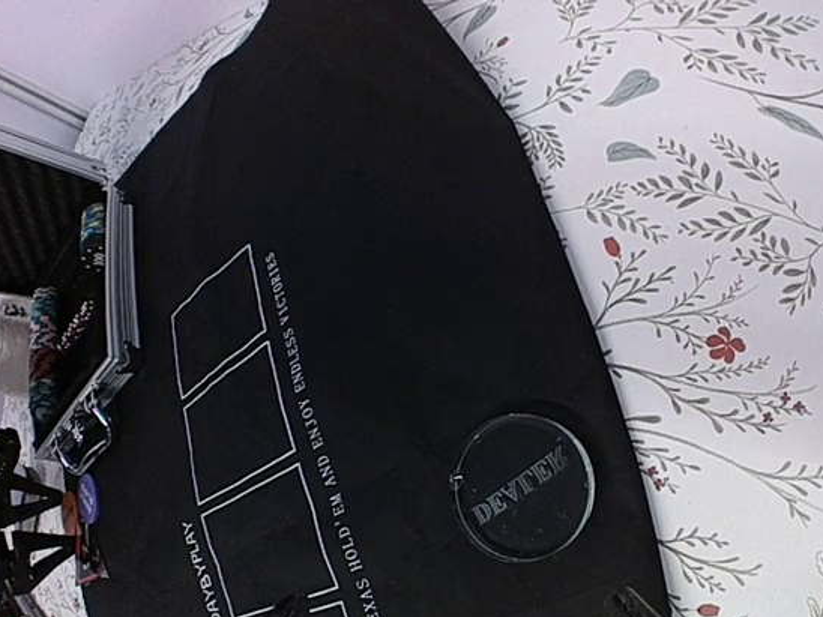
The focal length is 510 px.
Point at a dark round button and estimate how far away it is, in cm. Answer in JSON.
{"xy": [523, 481], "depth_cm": 19.9}
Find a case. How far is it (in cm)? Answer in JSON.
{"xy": [32, 188], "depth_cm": 36.8}
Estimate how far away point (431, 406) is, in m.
0.230
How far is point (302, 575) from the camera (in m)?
0.247
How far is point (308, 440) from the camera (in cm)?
26.1
